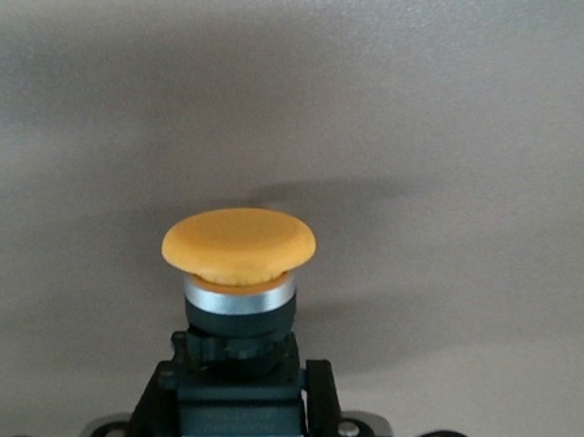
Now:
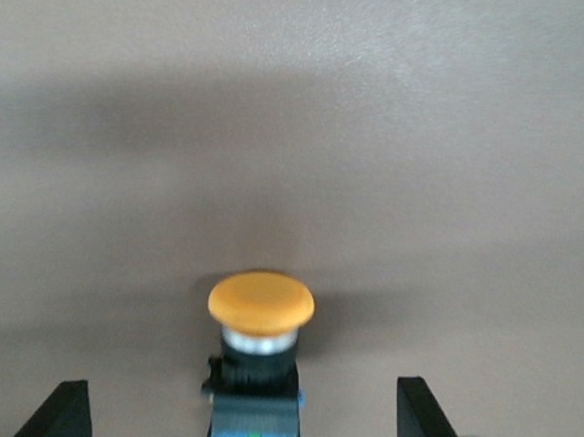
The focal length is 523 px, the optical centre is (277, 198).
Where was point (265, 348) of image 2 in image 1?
[248, 307]
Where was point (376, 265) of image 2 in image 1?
[392, 186]
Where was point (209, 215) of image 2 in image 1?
[162, 130]
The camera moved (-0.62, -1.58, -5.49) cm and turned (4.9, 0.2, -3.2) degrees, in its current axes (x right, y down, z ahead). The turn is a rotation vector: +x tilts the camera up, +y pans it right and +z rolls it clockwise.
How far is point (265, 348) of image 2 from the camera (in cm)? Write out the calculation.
Same point in image 1: (248, 307)
Lens distortion: small
Without the rotation = (248, 307) rotated by (-4.9, -0.2, 3.2) degrees = (238, 353)
Parallax in x = 238 - 265 = -27 px
Pixels from centre = 238 - 277 = -39 px
Depth = (focal length · move right - pixels from centre · move ahead) / parallax = (523 · (-0.62) - (-39) · (-5.49)) / (-27) = (-324.26 - 214.11) / (-27) = -538.37 / (-27) = 19.9 cm
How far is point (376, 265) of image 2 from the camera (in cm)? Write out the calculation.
Same point in image 1: (392, 186)
Lens distortion: small
Without the rotation = (392, 186) rotated by (-4.9, -0.2, 3.2) degrees = (390, 237)
Parallax in y = 237 - 265 = -28 px
Pixels from centre = 237 - 198 = 39 px
Depth = (focal length · move down - pixels from centre · move ahead) / parallax = (523 · (-1.58) - 39 · (-5.49)) / (-28) = (-826.34 - (-214.11)) / (-28) = -612.23 / (-28) = 21.9 cm
